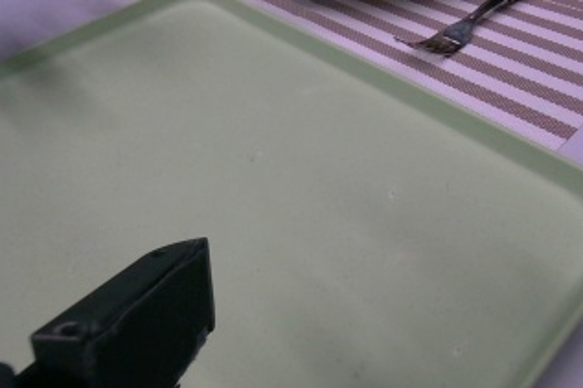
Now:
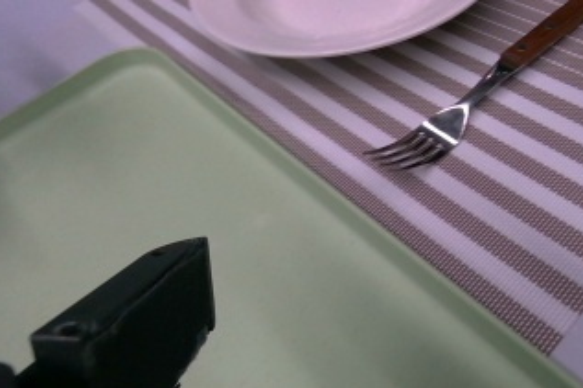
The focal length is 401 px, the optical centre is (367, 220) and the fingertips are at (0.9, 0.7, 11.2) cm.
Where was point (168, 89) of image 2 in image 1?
[219, 16]
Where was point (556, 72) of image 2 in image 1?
[541, 4]
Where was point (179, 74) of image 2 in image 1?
[229, 5]
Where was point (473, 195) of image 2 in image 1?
[479, 74]
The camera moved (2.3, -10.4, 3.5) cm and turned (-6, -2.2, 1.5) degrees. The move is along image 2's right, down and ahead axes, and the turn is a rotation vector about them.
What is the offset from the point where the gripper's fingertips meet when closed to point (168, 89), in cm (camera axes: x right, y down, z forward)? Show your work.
Match in image 1: (219, 16)
Lens distortion: small
With the camera's turn undone = (219, 16) rotated by (6, 2.2, -1.5) degrees = (222, -33)
Shift in y = -33 − 89 = -122 px
Pixels from centre = -33 − 220 = -253 px
Depth = (focal length × move down − pixels from centre × move ahead) / shift = (401 × (-10.4) − (-253) × 3.5) / (-122) = (-4170.4 − (-885.5)) / (-122) = -3284.9 / (-122) = 26.9 cm
Right of the camera = (x − centre x) × depth / focal length = (168 − 367) × 26.9 / 401 = -13.3 cm
Down from the camera = (y − centre y) × depth / focal length = (89 − 220) × 26.9 / 401 = -8.8 cm
From the fingertips = (right, down, depth) − fingertips = (-13.3, -8.8, 26.9) − (0.9, 0.7, 11.2) = (-14.2, -9.5, 15.7) cm
If I closed now, would that point be between the fingertips? no
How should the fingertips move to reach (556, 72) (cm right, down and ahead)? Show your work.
Match in image 1: (541, 4)
Lens distortion: small
With the camera's turn undone = (541, 4) rotated by (6, 2.2, -1.5) degrees = (565, -64)
Shift in y = -64 − 72 = -136 px
Pixels from centre = -64 − 220 = -284 px
Depth = (focal length × move down − pixels from centre × move ahead) / shift = (401 × (-10.4) − (-284) × 3.5) / (-136) = (-4170.4 − (-994)) / (-136) = -3176.4 / (-136) = 23.4 cm
Right of the camera = (x − centre x) × depth / focal length = (556 − 367) × 23.4 / 401 = 11.0 cm
Down from the camera = (y − centre y) × depth / focal length = (72 − 220) × 23.4 / 401 = -8.6 cm
From the fingertips = (right, down, depth) − fingertips = (11.0, -8.6, 23.4) − (0.9, 0.7, 11.2) = (10.1, -9.3, 12.2) cm
If I closed now, would that point be between the fingertips? no
